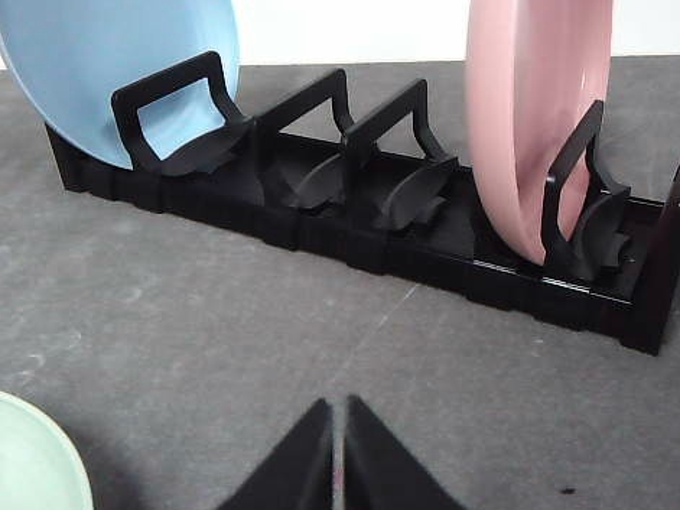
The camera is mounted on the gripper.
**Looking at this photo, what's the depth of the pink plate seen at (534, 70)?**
Approx. 0.357 m

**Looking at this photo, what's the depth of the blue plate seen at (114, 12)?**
Approx. 0.460 m

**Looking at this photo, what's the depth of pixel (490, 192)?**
Approx. 0.283 m

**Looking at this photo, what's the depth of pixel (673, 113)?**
Approx. 0.547 m

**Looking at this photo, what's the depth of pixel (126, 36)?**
Approx. 0.468 m

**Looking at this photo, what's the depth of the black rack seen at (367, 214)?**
Approx. 0.370 m

